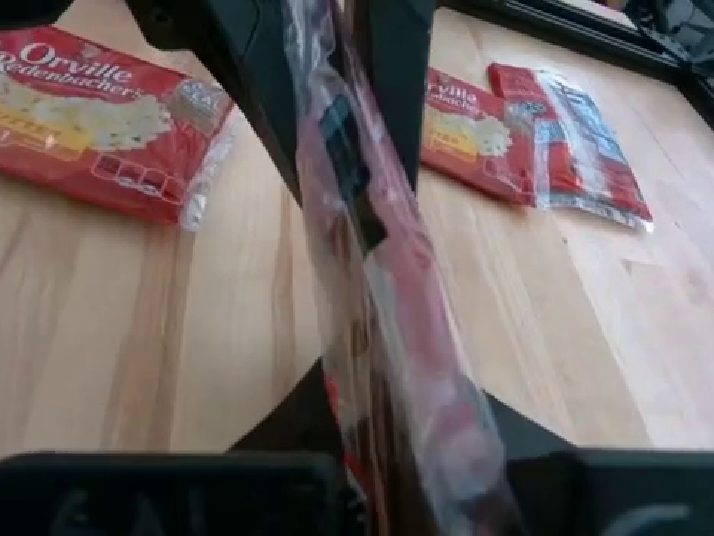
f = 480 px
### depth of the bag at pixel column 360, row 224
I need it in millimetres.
73 millimetres

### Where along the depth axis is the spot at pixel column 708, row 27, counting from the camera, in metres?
3.120 metres

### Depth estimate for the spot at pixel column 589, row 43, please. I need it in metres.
0.545 metres

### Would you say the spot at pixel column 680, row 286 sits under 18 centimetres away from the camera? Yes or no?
no

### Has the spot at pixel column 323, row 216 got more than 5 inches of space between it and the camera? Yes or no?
no

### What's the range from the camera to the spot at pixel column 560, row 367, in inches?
10.1 inches

